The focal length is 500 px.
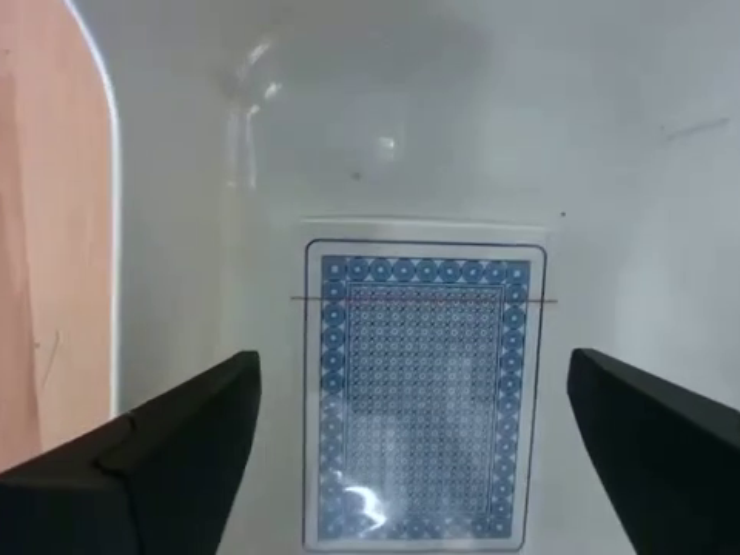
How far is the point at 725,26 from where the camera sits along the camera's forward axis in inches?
5.58

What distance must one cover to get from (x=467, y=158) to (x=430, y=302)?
42 millimetres

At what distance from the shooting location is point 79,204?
0.455ft

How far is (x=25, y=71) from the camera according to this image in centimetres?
13.4

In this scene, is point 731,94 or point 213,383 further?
point 731,94

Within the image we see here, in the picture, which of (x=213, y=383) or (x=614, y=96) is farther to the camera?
(x=614, y=96)

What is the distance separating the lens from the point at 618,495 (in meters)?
0.088

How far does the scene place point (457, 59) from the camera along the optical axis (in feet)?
0.453

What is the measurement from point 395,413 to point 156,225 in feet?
0.278

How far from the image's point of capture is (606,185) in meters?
0.143

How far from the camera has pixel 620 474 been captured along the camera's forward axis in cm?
8.7

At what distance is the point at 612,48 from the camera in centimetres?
14.0

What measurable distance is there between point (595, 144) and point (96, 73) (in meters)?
0.140

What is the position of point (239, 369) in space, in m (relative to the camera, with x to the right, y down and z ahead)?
(-0.025, 0.017, 0.095)

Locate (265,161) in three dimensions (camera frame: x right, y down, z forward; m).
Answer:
(-0.029, -0.032, 0.140)

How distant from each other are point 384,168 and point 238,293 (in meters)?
0.055

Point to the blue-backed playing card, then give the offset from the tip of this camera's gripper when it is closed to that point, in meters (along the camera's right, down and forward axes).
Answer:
(424, 392), offset (0.004, 0.011, 0.026)
